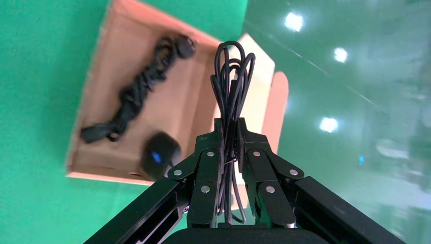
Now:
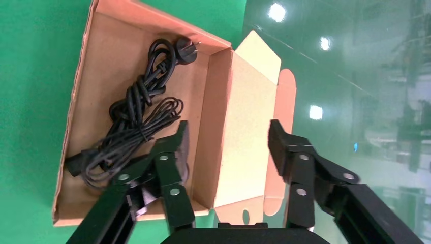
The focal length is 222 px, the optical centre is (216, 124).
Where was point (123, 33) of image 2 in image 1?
[135, 30]
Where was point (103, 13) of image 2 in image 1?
[121, 14]
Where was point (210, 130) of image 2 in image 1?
[203, 118]
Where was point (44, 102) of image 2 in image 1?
[68, 81]
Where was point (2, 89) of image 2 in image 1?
[37, 68]
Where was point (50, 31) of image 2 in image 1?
[77, 25]
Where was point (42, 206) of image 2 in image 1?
[59, 164]
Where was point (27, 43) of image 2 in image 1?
[59, 33]
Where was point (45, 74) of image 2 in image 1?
[70, 59]
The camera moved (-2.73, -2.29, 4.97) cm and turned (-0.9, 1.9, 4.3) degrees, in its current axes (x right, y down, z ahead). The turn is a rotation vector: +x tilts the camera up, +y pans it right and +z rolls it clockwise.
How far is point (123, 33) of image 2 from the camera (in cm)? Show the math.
Same point in image 1: (135, 30)
Lens distortion: small
Corrected for the turn = (135, 30) rotated by (0.9, -1.9, -4.3) degrees = (119, 31)
Shift in x = 119 − 123 = -4 px, too small to triangulate
Depth ≈ 27.7 cm
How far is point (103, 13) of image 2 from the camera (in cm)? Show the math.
Same point in image 1: (121, 14)
Lens distortion: small
Corrected for the turn = (121, 14) rotated by (0.9, -1.9, -4.3) degrees = (103, 16)
Shift in y = 16 − 13 = 3 px, too small to triangulate
Depth ≈ 26.2 cm
